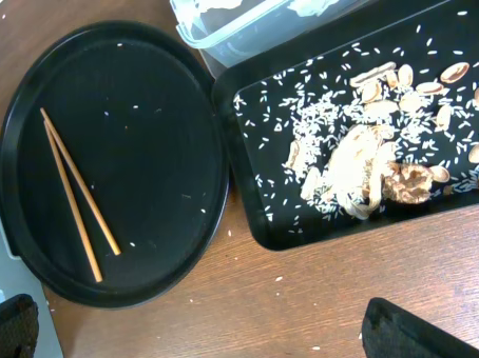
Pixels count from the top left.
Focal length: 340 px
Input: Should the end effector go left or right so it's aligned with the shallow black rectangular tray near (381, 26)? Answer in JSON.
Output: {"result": "right"}
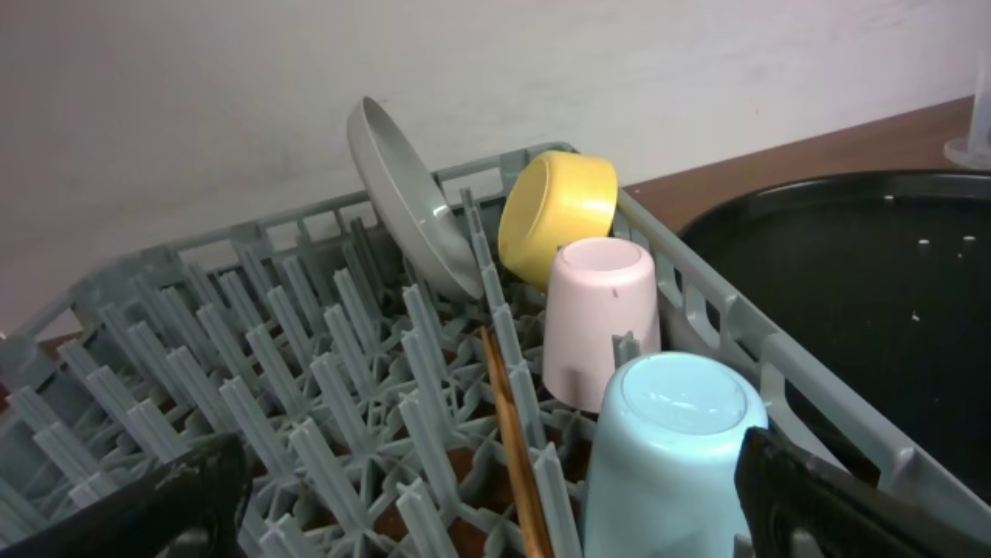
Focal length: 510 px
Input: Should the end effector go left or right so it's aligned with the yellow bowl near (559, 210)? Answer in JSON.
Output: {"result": "right"}
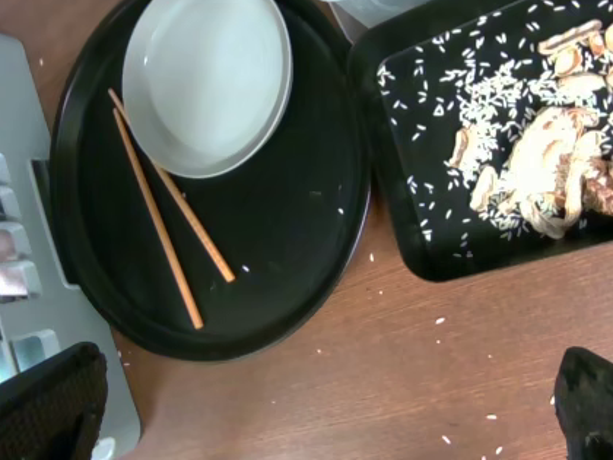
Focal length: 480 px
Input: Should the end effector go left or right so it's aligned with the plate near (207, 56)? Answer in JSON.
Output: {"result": "left"}
